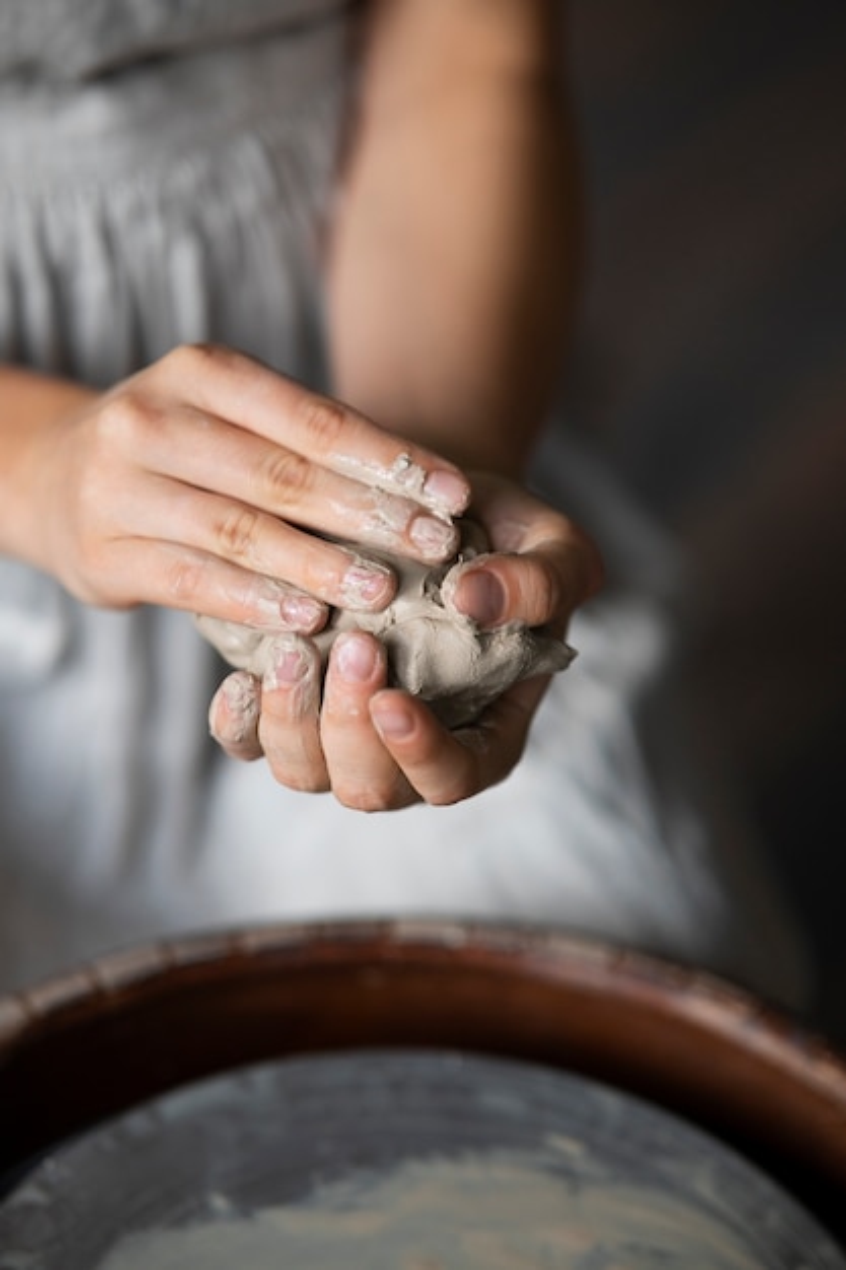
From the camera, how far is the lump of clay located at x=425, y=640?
About 86.6 cm.
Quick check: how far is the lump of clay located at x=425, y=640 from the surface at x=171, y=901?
About 34.5 cm.
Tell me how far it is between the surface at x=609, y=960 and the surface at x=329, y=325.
About 36.6 cm.
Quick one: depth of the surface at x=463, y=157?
About 121.4 cm.
